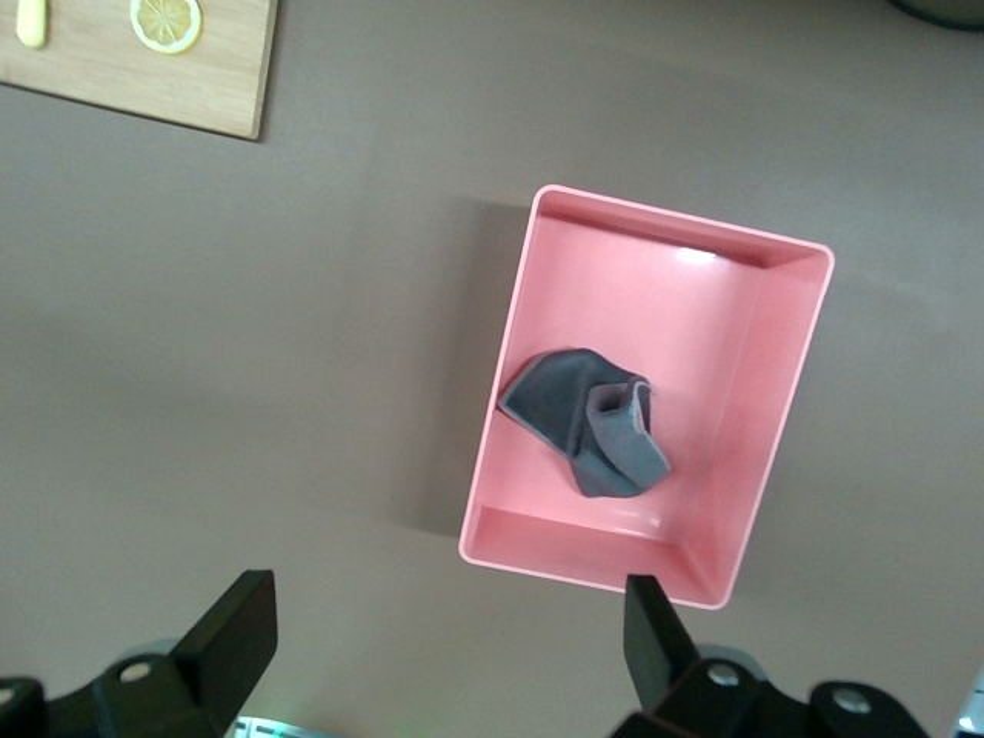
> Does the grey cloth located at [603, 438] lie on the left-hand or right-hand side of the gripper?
Right
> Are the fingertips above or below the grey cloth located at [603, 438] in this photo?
Below
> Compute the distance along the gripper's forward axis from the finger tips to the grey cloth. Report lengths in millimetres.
345 mm
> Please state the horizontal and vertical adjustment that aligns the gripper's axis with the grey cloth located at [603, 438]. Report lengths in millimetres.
Right: 107 mm, down: 39 mm
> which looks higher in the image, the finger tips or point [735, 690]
The finger tips
